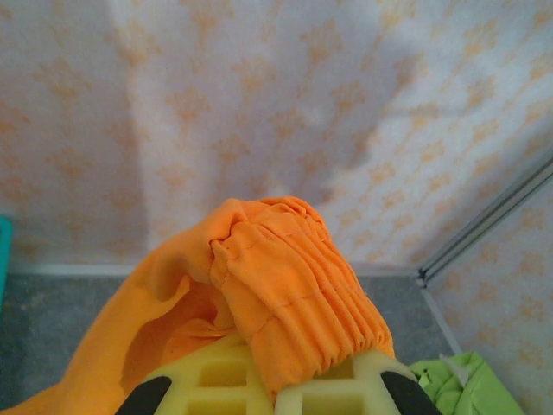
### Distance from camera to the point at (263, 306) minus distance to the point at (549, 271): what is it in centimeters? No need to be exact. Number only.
-60

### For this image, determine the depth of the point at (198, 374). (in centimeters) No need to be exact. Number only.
7

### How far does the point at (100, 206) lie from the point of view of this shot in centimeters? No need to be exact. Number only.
54

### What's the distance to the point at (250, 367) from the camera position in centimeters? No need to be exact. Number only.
7

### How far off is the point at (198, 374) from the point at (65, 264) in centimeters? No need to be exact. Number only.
64

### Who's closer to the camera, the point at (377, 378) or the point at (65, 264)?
point at (377, 378)

